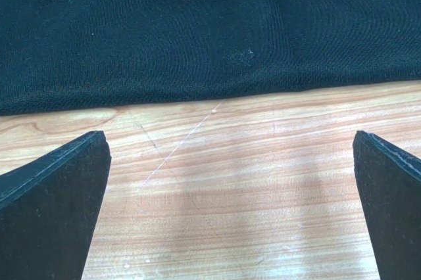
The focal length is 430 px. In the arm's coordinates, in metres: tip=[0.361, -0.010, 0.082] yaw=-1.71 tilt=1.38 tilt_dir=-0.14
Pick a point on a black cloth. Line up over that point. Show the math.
Black cloth: pixel (241, 47)
Going straight down, the gripper lands at: (233, 194)
Gap right in the picture ~ 0.006 m
Gap up in the picture ~ 0.076 m
Picture right, in the arm's axes = (cos(yaw), sin(yaw)) = (cos(-1.71), sin(-1.71)) = (-0.139, -0.990)
Picture up, in the arm's axes = (-sin(yaw), cos(yaw)) = (0.990, -0.139)
Move = gap right * picture right + gap up * picture up = 0.006 * (-0.139, -0.990) + 0.076 * (0.990, -0.139) = (0.074, -0.017) m
New position = tip + move = (0.361, -0.010) + (0.074, -0.017) = (0.435, -0.027) m
Distance to move = sqrt(0.074**2 + (-0.017)**2) = 0.076 m
Already lined up (within 0.02 m)? 0.076 >= 0.02, so no
